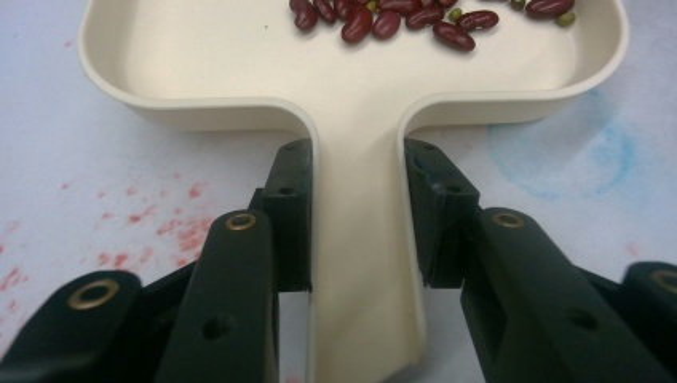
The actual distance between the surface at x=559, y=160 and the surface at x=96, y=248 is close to 6.6 inches.
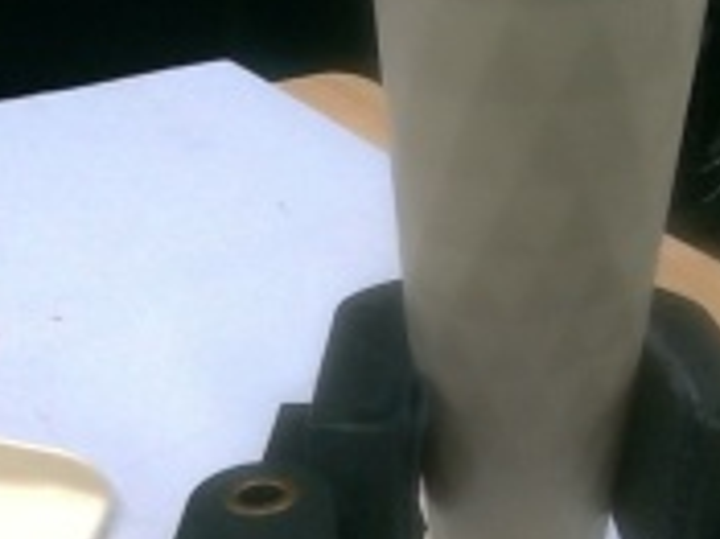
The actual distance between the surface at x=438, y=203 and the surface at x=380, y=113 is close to 19.7 inches.
